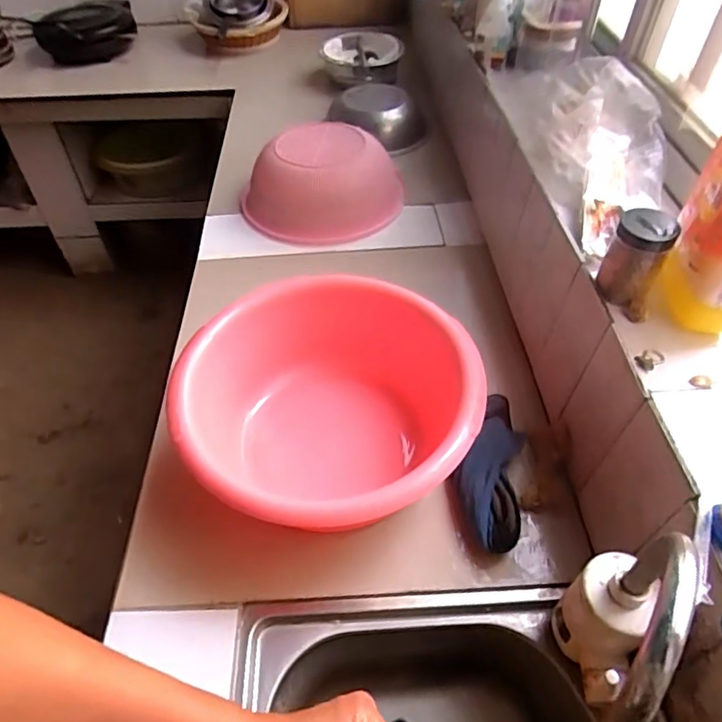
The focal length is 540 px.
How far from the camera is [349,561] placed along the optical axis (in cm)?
60.9

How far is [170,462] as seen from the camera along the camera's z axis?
662 mm

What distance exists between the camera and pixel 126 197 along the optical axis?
5.929ft

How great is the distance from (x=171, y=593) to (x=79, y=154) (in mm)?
1551

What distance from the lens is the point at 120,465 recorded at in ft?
4.859

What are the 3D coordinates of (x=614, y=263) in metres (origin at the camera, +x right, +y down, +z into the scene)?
(0.268, -0.104, 0.576)

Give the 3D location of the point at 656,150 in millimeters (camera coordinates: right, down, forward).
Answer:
(382, -273, 702)

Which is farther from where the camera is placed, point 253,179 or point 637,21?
point 253,179

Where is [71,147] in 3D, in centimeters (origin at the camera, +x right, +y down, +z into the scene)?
(-87.7, -64.7, 164.2)

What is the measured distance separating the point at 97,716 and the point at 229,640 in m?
0.277

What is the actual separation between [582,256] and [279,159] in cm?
59.0

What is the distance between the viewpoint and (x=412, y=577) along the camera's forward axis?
0.601m

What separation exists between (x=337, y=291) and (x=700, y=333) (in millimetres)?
405

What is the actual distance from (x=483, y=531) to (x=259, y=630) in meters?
0.262

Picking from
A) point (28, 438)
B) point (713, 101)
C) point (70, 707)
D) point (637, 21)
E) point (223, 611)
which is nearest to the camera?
point (70, 707)

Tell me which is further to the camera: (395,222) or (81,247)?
(81,247)

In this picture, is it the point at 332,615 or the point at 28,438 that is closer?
the point at 332,615

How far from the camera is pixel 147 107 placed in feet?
4.821

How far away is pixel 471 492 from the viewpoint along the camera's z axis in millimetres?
613

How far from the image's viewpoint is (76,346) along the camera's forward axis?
5.730 ft

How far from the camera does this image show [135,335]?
1720 mm

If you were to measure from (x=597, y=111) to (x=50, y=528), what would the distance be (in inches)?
59.63

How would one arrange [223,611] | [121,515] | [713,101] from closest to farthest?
[223,611] < [713,101] < [121,515]
